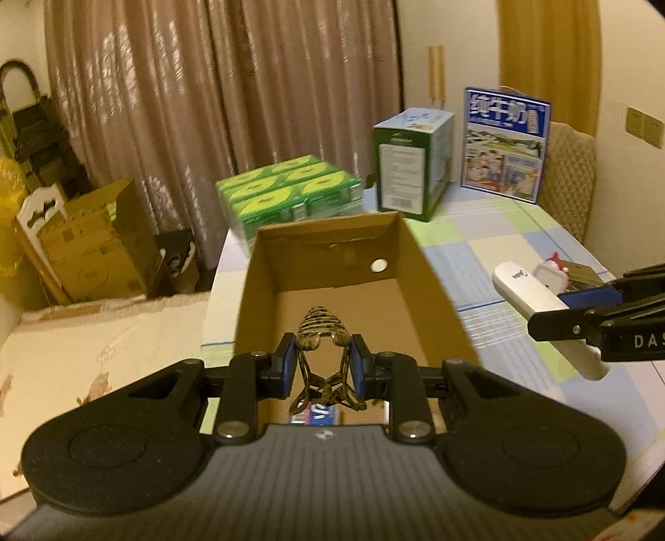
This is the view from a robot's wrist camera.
| which farther pixel column 555, row 434 or pixel column 180, row 236 | Pixel column 180, row 236. |
| pixel column 302, row 21 vs pixel column 162, row 378 closest | Pixel column 162, row 378. |
| camera depth of pixel column 471, row 385 | 7.6 centimetres. |
| pixel column 448, row 442 depth value | 5.3 centimetres. |
| range pixel column 185, row 178 to pixel column 162, row 378 | 170.4 centimetres. |
